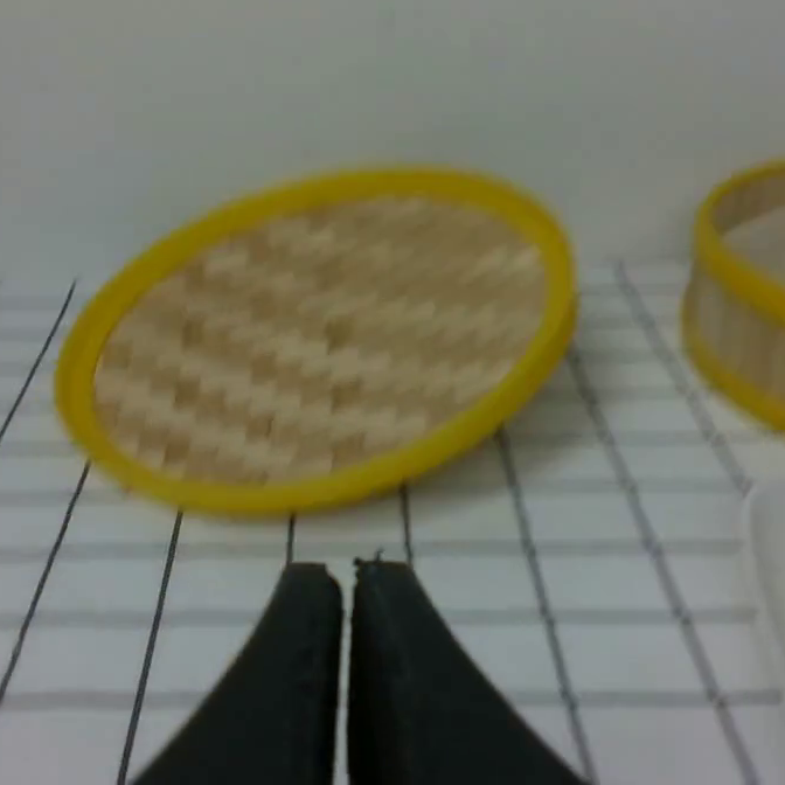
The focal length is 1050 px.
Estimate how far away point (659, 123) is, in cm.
60.0
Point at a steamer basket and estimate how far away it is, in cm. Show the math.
Location: (322, 339)
Edge pixels: (61, 413), (572, 275)
Span in pixels = √((572 − 61)² + (413 − 275)²) = 529 px
Physical span ≈ 24.4 cm
Distance from the camera = focal length × physical span / span in pixels = 1050 × 24.4 / 529 = 48.4 cm
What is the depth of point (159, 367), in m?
0.53
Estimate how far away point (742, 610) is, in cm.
38.2
